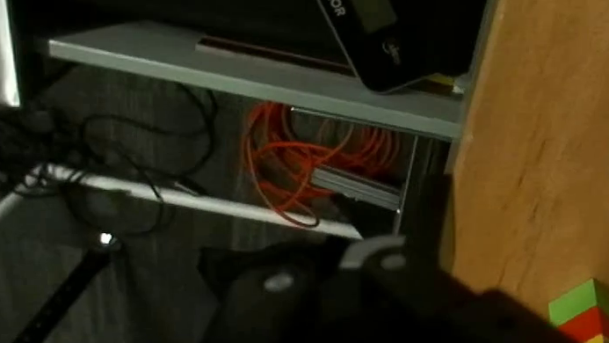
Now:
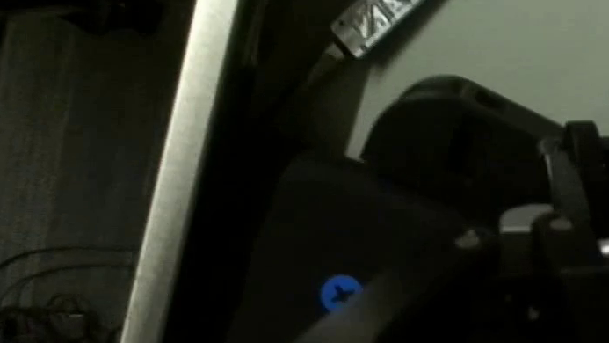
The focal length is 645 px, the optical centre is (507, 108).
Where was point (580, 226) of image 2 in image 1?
on the gripper
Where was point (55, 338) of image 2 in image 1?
[28, 135]
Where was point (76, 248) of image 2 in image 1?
hidden
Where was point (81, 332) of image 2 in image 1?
[50, 127]
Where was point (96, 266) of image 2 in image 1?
hidden
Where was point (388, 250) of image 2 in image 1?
out of view
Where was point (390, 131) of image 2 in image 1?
out of view
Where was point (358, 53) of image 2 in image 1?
out of view
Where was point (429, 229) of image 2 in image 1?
out of view
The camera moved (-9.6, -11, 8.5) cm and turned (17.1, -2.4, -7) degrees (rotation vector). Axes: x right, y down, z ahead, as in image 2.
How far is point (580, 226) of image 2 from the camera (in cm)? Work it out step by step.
Match in image 1: it moves with the camera, so can't triangulate
Depth ≈ 12.7 cm
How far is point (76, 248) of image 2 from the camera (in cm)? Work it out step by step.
Match in image 1: hidden, so can't triangulate
Depth ≈ 131.4 cm
